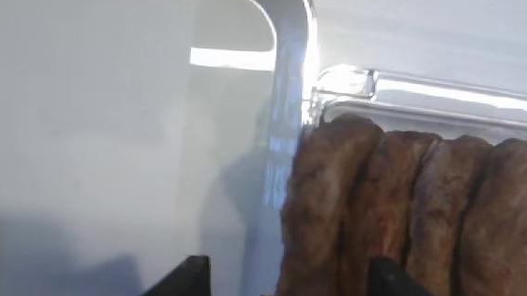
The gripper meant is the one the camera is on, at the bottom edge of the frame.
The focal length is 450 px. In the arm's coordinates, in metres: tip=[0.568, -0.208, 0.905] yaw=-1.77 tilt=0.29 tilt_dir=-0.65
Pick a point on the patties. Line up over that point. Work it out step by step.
Patties: at (415, 244)
Where the gripper would land: (283, 274)
Error right in the picture ≈ 0.042 m
Error up in the picture ≈ 0.009 m
Picture right, in the arm's axes = (cos(yaw), sin(yaw)) = (cos(-1.77), sin(-1.77)) = (-0.198, -0.980)
Picture up, in the arm's axes = (-sin(yaw), cos(yaw)) = (0.980, -0.198)
Move = error right · picture right + error up · picture up = 0.042 · (-0.198, -0.980) + 0.009 · (0.980, -0.198) = (0.001, -0.043) m
New position = tip + move = (0.568, -0.208) + (0.001, -0.043) = (0.569, -0.251) m
Length of the move = √(0.001² + (-0.043)²) = 0.043 m
Lined up before the move (within 0.02 m)? 0.043 ≥ 0.02, so no
